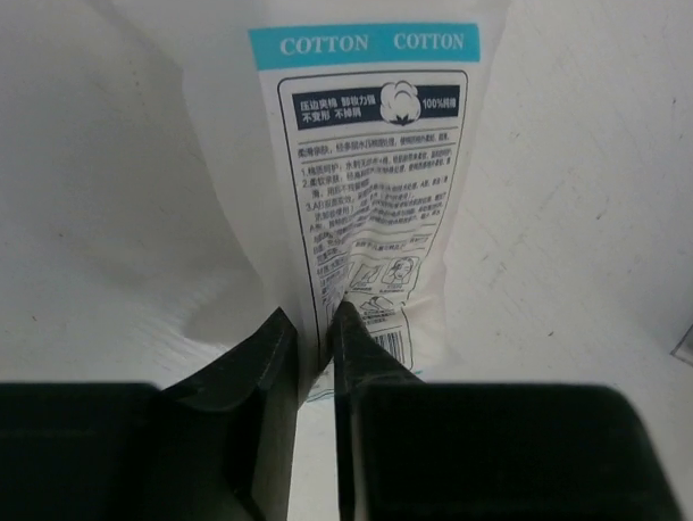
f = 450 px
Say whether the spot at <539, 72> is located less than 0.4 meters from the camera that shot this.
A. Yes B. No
A.
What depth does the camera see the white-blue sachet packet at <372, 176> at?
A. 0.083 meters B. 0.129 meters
B.
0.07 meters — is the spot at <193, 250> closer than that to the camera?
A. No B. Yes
A.
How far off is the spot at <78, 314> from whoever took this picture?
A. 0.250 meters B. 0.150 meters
B.
